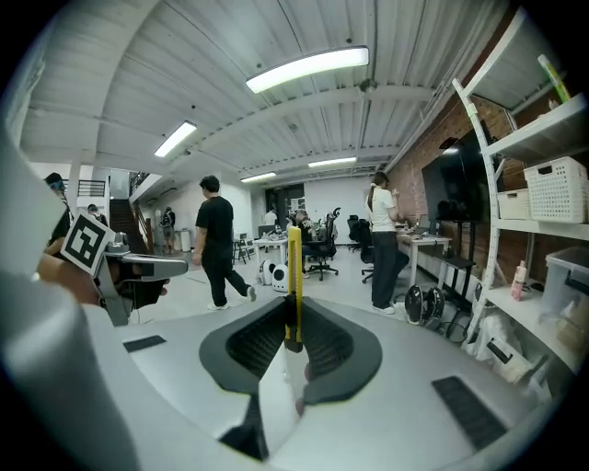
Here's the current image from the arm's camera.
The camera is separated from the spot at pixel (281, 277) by 206 centimeters.
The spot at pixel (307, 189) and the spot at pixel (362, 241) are 365 centimeters apart.
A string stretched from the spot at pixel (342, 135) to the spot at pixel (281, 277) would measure 318 centimeters.
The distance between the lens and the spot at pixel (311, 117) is 207 centimeters.
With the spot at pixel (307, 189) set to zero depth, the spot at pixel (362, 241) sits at -306 centimeters.
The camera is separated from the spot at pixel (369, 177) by 455 centimeters.
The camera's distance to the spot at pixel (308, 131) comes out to 250 centimeters.
